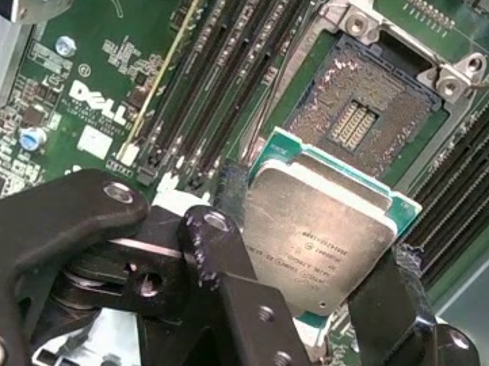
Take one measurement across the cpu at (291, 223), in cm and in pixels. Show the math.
Actual size ≈ 4.2 cm
Endpoints: (246, 190), (364, 276)
Size in the image = √((364 − 246)² + (276 − 190)²) = 146 px
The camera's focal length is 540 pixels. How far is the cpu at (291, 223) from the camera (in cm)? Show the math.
Depth = focal length × actual size / size in the image = 540 × 4.2 / 146 = 15.5 cm
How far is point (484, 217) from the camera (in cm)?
25.2
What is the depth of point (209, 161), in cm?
24.4
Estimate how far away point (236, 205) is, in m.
0.133
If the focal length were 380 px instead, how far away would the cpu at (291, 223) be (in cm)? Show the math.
Depth = focal length × actual size / size in the image = 380 × 4.2 / 146 = 10.9 cm
